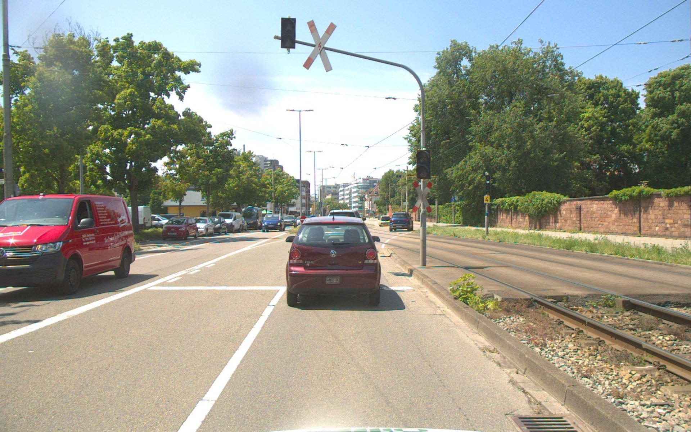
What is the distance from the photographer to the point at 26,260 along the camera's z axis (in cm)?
1115

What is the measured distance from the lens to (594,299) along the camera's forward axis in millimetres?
9971

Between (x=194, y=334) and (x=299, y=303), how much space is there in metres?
2.74

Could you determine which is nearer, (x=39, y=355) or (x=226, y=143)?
(x=39, y=355)

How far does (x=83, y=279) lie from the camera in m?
11.8

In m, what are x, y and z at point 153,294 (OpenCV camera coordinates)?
(-3.81, 1.51, 11.19)

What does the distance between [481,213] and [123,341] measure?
53474 mm

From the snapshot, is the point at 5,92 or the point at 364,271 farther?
the point at 5,92

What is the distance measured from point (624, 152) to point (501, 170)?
3461cm

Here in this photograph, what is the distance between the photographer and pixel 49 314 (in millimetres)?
8900

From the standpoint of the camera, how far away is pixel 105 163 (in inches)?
1248

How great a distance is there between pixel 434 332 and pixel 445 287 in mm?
3552

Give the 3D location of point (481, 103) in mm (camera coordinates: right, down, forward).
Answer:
(14273, -11427, 63692)

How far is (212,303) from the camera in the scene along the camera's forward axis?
1010 cm

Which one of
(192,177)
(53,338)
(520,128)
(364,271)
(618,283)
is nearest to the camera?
(53,338)

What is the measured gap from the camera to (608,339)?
7229mm

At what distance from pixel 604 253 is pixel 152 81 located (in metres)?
27.9

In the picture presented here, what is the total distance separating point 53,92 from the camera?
981 inches

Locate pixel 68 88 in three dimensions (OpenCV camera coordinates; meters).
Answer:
(-12.34, -5.18, 25.34)

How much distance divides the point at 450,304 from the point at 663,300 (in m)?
3.65

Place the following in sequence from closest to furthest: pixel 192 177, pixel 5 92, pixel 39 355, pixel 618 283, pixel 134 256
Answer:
pixel 39 355, pixel 618 283, pixel 134 256, pixel 5 92, pixel 192 177

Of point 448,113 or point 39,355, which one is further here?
point 448,113

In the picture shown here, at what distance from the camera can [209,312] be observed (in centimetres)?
917
